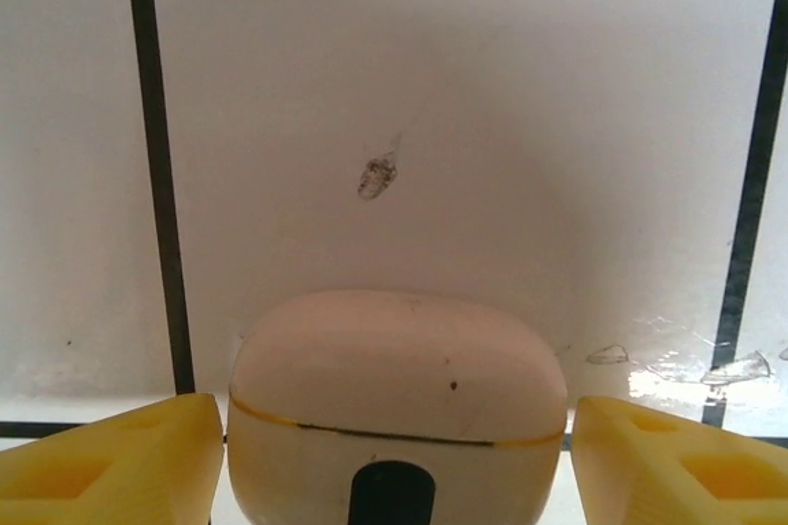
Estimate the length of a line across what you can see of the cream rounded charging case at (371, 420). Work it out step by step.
True span ≈ 4.7 cm
Endpoints: (228, 420), (565, 420)
Apparent span = 565 - 228 = 337 px
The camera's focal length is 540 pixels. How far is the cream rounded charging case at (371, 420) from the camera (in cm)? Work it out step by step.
Distance from the camera = focal length · true span / apparent span = 540 · 4.7 / 337 = 7.5 cm
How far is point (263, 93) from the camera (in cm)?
8.8
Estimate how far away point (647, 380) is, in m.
0.099
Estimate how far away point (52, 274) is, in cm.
9.8
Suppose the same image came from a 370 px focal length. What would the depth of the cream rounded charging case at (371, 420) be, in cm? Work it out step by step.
Distance from the camera = focal length · true span / apparent span = 370 · 4.7 / 337 = 5.2 cm
